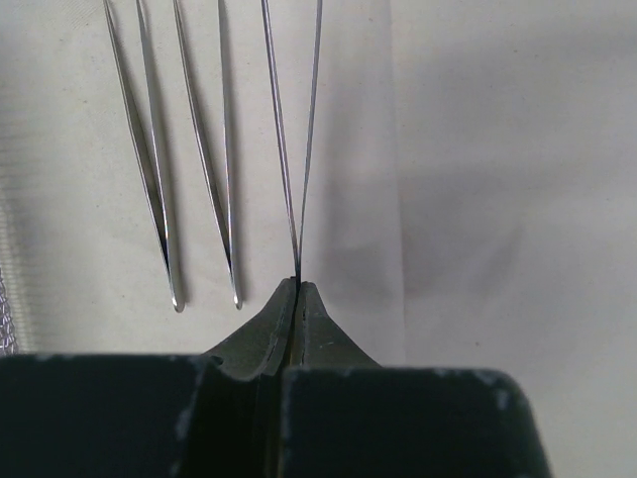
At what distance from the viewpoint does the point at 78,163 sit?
0.539 ft

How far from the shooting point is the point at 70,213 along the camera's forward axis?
170 mm

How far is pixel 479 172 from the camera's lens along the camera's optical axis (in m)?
0.163

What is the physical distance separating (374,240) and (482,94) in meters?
0.072

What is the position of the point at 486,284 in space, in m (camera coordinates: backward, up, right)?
(-0.175, -0.020, 0.074)

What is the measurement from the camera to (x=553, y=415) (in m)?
0.191

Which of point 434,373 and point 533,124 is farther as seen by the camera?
point 533,124

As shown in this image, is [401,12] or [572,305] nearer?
[401,12]

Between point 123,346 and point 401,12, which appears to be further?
point 123,346

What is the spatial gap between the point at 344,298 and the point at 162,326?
0.086m

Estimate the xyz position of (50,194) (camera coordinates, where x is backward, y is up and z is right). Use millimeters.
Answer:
(-168, 19, -115)

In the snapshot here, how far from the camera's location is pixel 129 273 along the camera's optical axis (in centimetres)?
17.6

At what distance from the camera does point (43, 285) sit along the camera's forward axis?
0.584 ft

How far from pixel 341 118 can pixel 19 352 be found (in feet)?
0.632

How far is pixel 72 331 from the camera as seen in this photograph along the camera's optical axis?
0.183m

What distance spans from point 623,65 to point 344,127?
0.110 m

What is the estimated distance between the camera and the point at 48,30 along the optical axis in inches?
5.98

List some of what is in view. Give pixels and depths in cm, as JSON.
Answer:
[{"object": "held tweezers", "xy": [286, 174], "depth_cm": 16.4}]
